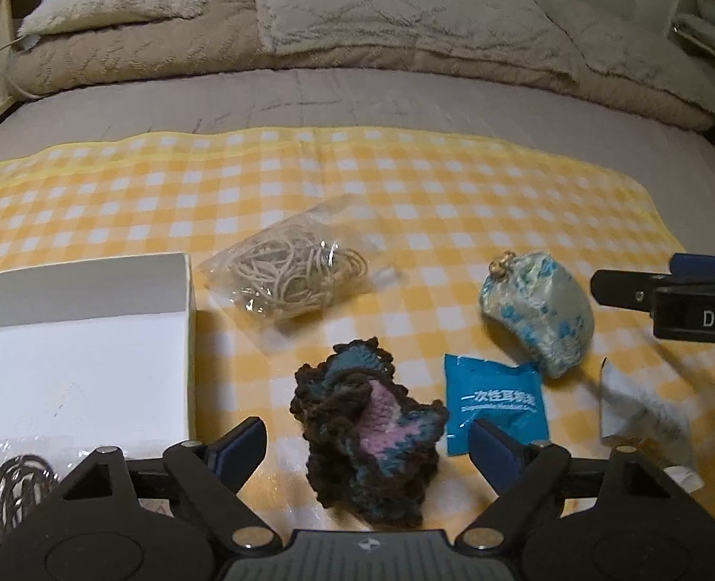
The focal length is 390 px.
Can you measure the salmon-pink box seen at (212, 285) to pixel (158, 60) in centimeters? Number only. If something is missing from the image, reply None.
None
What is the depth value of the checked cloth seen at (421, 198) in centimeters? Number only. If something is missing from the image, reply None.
35.4
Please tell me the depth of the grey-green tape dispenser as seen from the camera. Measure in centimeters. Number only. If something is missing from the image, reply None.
None
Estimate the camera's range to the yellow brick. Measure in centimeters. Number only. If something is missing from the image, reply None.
None
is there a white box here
yes
